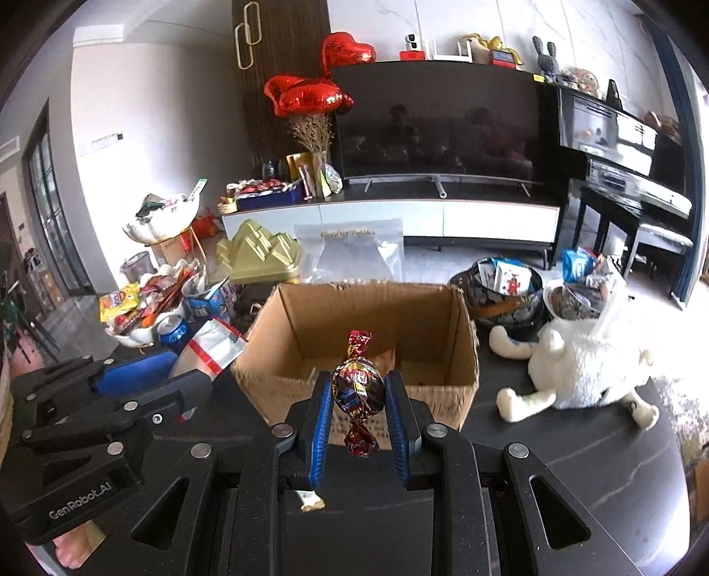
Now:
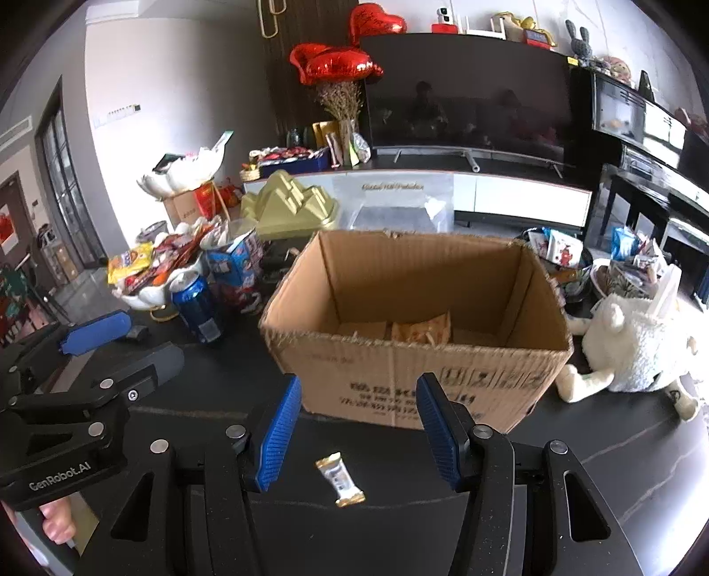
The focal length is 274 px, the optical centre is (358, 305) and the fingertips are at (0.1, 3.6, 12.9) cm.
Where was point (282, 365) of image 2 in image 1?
[252, 399]
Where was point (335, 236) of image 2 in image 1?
[293, 289]
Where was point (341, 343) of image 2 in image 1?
[289, 383]
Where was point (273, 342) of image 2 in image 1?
[242, 381]
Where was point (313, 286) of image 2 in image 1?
[276, 331]
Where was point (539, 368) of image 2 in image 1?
[448, 400]
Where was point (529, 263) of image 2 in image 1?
[457, 306]
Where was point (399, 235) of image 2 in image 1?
[343, 287]
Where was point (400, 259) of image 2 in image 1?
[347, 306]
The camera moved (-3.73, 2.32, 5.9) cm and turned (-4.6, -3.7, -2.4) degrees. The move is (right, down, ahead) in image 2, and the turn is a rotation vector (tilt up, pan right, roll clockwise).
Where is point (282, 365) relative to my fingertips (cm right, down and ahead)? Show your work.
In image 1: (252, 399)
Lens distortion: too large to triangulate
Depth by eye: about 22.6 cm
Right of the camera: about -6.5 cm
Down from the camera: about 5.2 cm
Offset = (right, down, depth) - fingertips = (-6.5, 5.2, 22.6) - (0.1, 3.6, 12.9) = (-6.6, 1.6, 9.7) cm
Between the fingers? no
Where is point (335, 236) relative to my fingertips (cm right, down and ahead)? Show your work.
In image 1: (293, 289)
Lens distortion: small
Without the rotation = (293, 289) rotated by (4.6, 3.7, 2.4) degrees = (312, 265)
Shift in y = 265 - 236 = 29 px
Pixels from centre = 265 - 305 = -40 px
Depth = (focal length * move down - pixels from centre * move ahead) / shift = (274 * 2.32 - (-40) * 5.9) / 29 = (635.68 - (-236)) / 29 = 871.68 / 29 = 30.1 cm
Right of the camera = (x - centre x) * depth / focal length = (335 - 358) * 30.1 / 274 = -2.5 cm
Down from the camera = (y - centre y) * depth / focal length = (236 - 305) * 30.1 / 274 = -7.6 cm
Offset = (right, down, depth) - fingertips = (-2.5, -7.6, 30.1) - (0.1, 3.6, 12.9) = (-2.6, -11.2, 17.2) cm
Between the fingers? no
